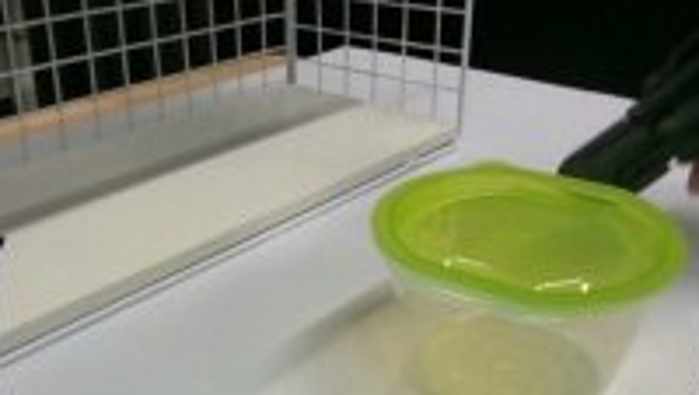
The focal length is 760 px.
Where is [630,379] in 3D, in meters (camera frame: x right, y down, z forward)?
(0.106, 0.069, 0.297)

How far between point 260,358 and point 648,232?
0.150m

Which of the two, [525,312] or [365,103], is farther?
[365,103]

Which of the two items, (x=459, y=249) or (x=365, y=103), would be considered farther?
(x=365, y=103)

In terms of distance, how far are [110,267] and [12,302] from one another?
45mm

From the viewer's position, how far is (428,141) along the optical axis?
0.496 metres

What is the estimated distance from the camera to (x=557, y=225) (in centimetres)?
29.4

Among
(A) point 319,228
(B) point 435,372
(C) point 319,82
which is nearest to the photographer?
(B) point 435,372

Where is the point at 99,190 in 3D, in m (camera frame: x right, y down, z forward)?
(-0.137, -0.004, 0.405)

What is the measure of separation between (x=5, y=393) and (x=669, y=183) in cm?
38.7

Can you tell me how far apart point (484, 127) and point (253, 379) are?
325 mm

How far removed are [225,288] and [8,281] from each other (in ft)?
0.312

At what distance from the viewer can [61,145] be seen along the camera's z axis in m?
0.472

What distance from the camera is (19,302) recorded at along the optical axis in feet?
0.991

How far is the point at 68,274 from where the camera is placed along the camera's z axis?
1.060 ft

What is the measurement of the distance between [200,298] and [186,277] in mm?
19

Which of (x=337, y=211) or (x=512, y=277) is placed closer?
(x=512, y=277)

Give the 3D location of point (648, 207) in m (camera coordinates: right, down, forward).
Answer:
(0.107, 0.004, 0.283)

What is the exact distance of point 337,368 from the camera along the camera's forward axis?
0.969 ft

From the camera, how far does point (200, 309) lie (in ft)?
1.079

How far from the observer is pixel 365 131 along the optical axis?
50.5 cm

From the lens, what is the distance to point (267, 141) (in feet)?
1.576

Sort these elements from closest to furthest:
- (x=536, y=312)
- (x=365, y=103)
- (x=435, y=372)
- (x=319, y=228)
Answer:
1. (x=536, y=312)
2. (x=435, y=372)
3. (x=319, y=228)
4. (x=365, y=103)
